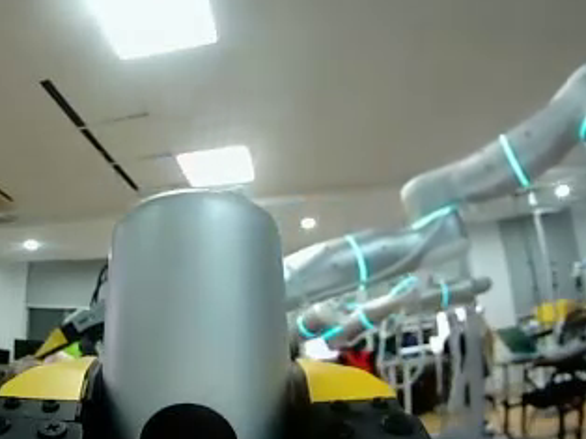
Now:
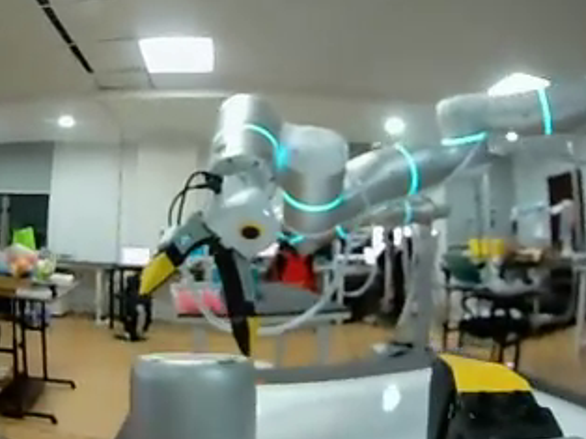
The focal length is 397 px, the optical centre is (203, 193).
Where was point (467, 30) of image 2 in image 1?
[491, 90]
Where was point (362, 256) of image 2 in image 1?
[428, 346]
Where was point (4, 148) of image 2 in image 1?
[63, 265]
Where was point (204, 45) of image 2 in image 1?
[241, 156]
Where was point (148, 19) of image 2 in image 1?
[180, 135]
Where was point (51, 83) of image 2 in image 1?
[100, 201]
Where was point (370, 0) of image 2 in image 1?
[388, 83]
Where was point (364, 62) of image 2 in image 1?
[399, 147]
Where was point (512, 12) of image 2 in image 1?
[529, 57]
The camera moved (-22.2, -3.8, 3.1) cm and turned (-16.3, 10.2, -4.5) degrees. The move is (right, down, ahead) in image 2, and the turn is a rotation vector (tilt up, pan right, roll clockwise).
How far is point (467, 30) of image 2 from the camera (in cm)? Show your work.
Same point in image 1: (491, 90)
Lens distortion: too large to triangulate
Depth ≈ 251.5 cm
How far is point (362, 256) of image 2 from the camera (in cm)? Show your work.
Same point in image 1: (428, 346)
Lens distortion: too large to triangulate
Depth ≈ 476.7 cm
